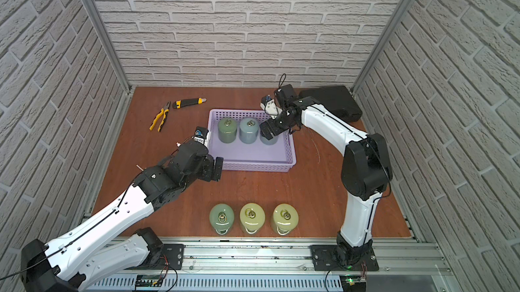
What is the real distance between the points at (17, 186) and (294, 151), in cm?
85.1
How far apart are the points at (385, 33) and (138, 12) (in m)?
1.017
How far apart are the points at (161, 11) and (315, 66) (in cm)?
74.8
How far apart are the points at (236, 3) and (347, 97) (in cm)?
66.8
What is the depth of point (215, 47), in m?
1.082
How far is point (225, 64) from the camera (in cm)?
115.9
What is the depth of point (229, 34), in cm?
103.7
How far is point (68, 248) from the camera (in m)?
0.414
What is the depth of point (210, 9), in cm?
94.8
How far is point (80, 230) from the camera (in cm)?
43.4
